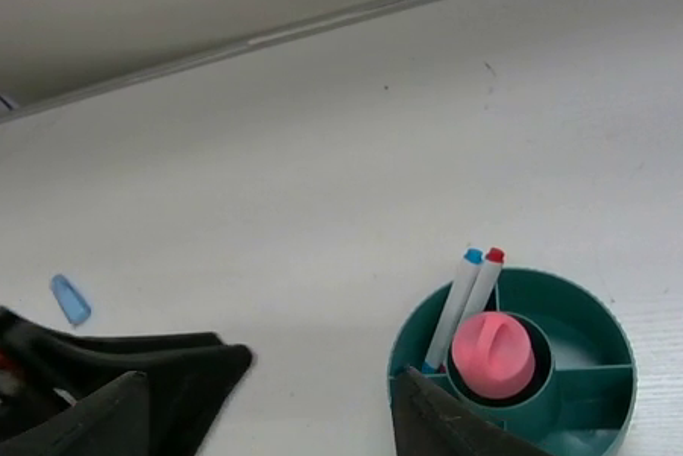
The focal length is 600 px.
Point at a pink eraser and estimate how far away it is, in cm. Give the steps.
Position in the image: (492, 353)
Edge pixels: (475, 317), (513, 394)
Size in pixels = √((513 − 475)² + (394 − 317)²) = 86 px
Actual size ≈ 4.7 cm
Distance = focal length × actual size / size in pixels = 600 × 4.7 / 86 = 32.8 cm
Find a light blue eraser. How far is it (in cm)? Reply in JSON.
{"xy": [73, 306], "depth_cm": 68.2}
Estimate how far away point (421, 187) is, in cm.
57.5
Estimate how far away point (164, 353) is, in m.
0.29
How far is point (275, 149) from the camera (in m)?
0.68
